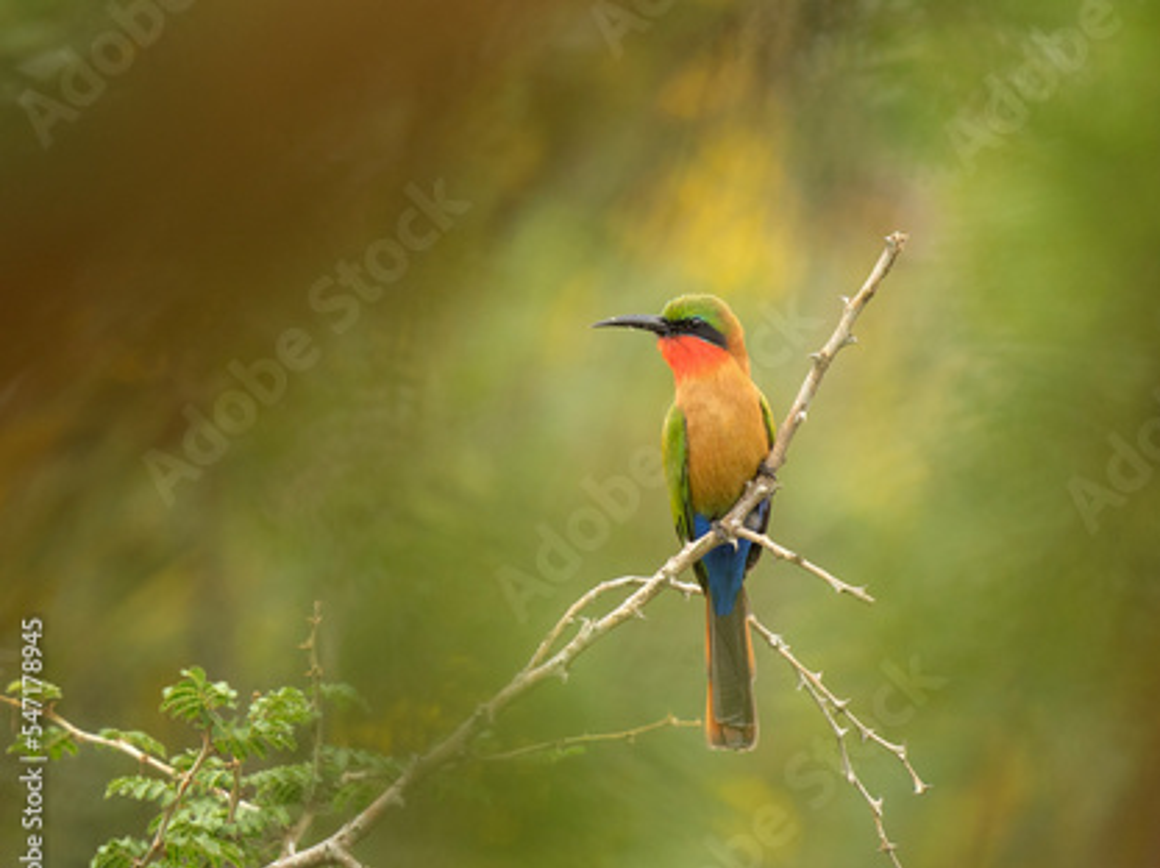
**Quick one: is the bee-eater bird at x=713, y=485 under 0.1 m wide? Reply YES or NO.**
YES

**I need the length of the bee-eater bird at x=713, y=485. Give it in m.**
0.195

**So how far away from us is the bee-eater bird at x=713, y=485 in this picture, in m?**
1.006

